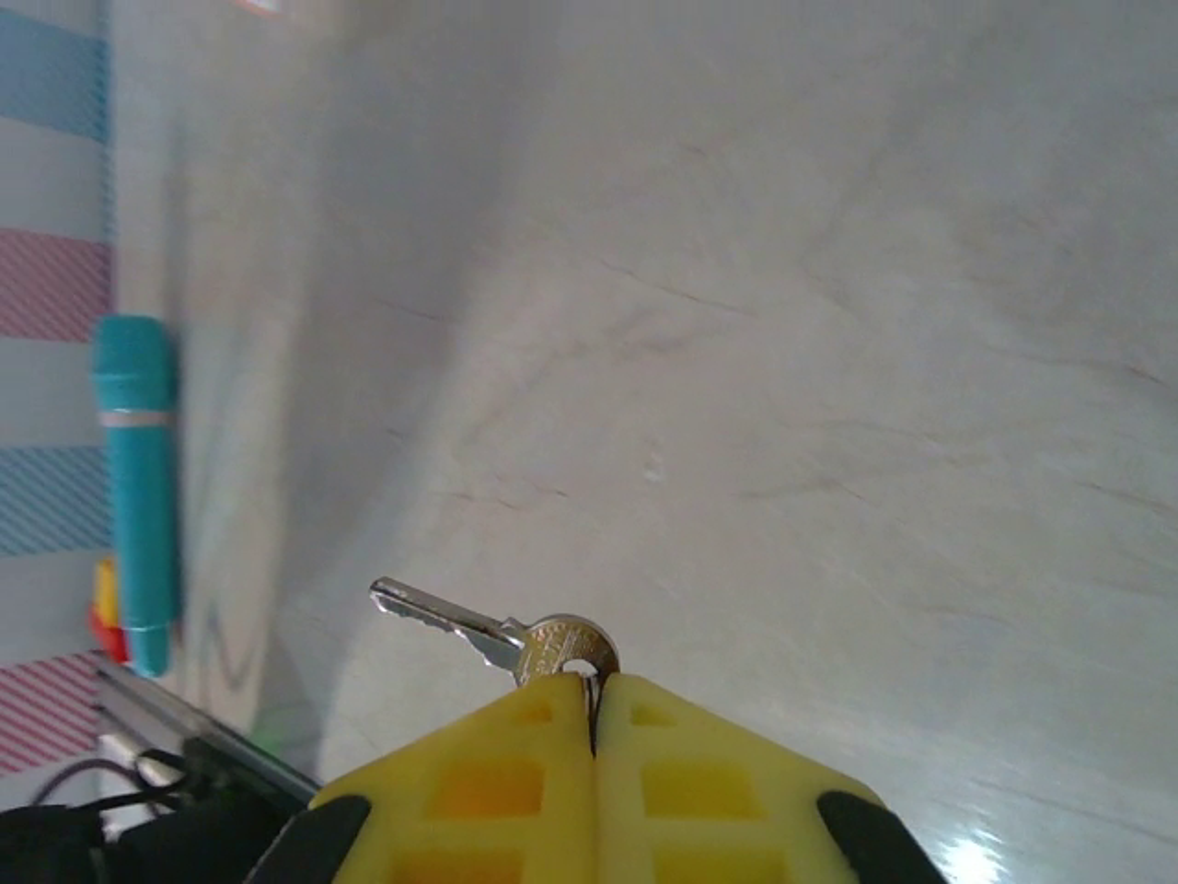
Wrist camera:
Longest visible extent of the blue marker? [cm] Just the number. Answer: 22.9
